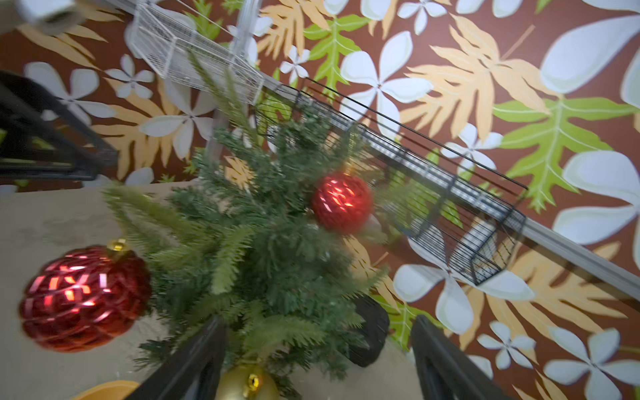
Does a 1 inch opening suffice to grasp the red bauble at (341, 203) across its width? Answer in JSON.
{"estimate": false}
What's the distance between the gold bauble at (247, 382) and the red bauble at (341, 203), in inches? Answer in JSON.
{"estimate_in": 5.4}
